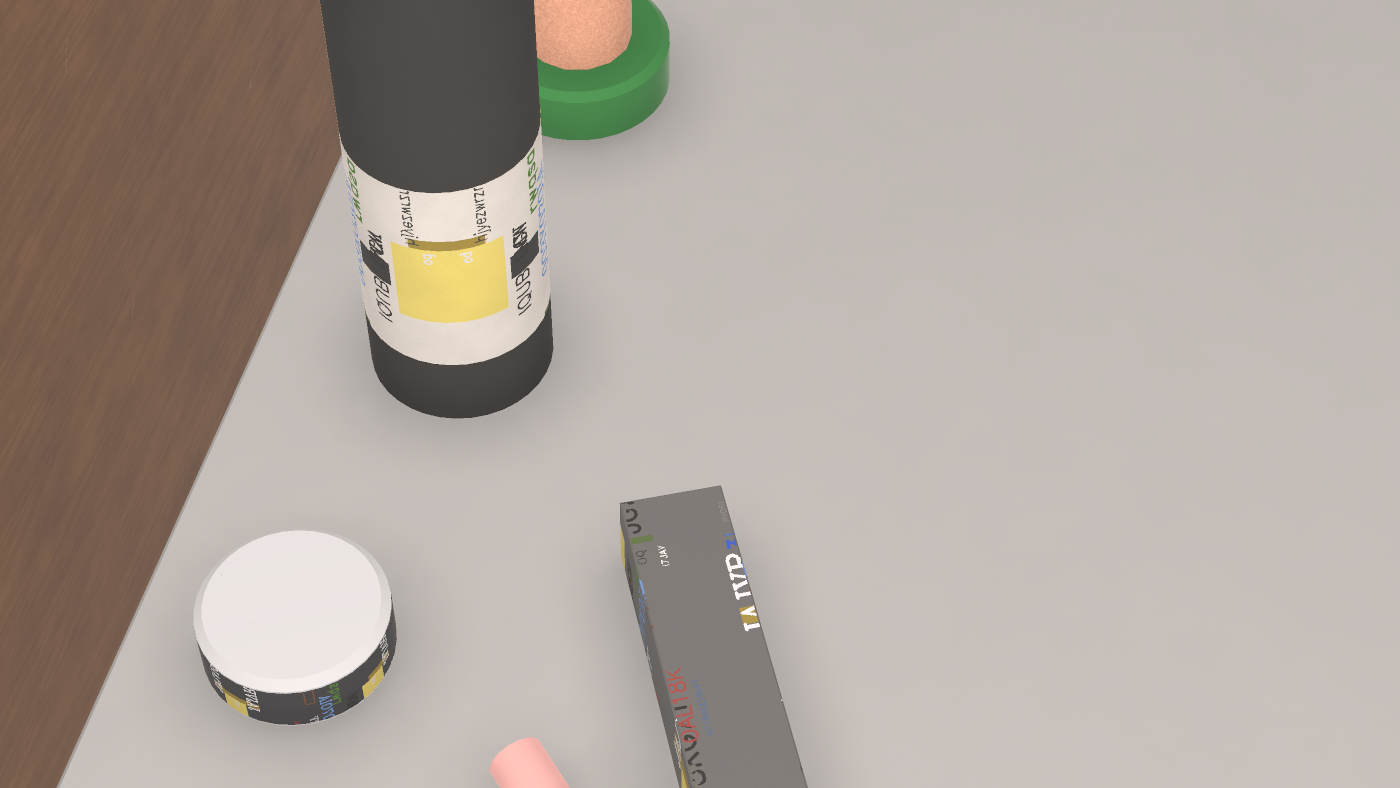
Relative to the camera, the can at 295,626 sits at a depth of 41.7 in.
The estimated distance from the can at 295,626 to the point at 388,593 is 1.7 in.
Of the point at 406,79 and the point at 1258,190, the one nearer the lens is the point at 406,79.
